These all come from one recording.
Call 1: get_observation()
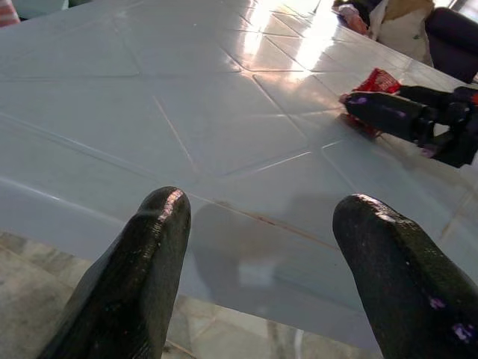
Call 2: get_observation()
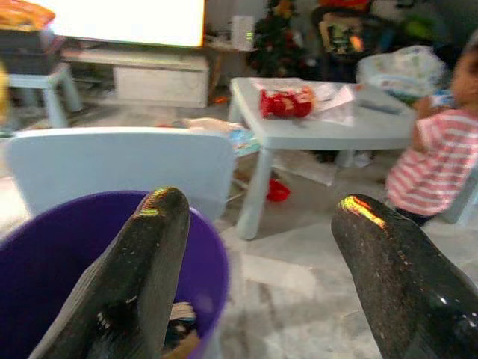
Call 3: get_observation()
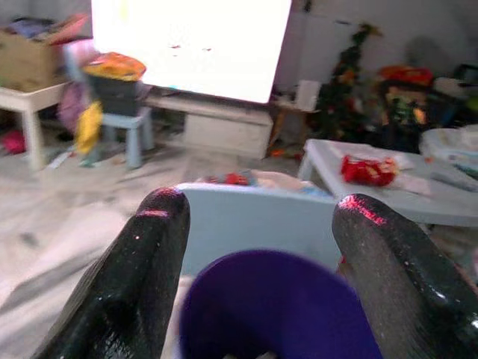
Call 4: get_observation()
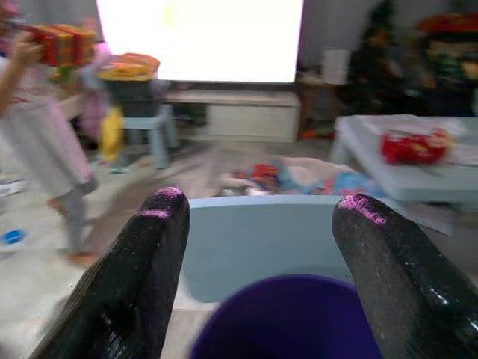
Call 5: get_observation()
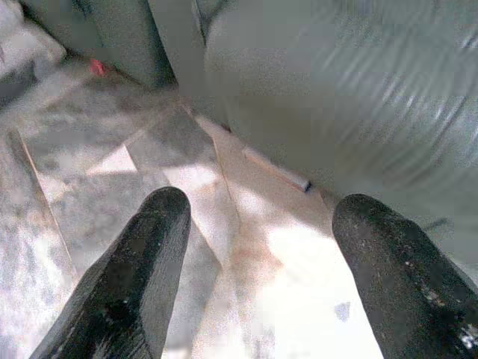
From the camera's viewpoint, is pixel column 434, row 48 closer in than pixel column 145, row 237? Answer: no
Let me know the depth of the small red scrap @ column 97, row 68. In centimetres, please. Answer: 102.7
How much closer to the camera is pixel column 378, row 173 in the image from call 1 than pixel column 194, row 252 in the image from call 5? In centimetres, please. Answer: 52.0
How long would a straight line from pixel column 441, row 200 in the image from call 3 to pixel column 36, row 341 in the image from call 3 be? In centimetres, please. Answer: 140.3
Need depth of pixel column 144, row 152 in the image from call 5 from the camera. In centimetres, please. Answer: 89.8
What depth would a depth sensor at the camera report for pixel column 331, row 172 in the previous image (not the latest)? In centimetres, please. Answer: 123.0
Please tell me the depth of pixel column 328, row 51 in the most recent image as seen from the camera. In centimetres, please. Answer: 46.5
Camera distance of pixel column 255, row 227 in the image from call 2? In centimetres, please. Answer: 116.7
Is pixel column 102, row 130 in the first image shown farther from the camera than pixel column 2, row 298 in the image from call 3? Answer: no
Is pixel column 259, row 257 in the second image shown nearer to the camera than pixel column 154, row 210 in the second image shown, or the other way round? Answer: pixel column 154, row 210 in the second image shown
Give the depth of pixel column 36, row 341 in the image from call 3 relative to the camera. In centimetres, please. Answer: 88.5
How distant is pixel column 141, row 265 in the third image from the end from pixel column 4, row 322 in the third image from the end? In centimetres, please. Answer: 117.8
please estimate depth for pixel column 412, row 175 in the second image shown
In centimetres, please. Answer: 103.0
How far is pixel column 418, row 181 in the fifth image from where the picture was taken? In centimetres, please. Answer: 46.9
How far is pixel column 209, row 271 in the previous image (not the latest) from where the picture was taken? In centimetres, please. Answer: 51.1
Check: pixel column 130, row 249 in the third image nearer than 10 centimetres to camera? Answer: yes
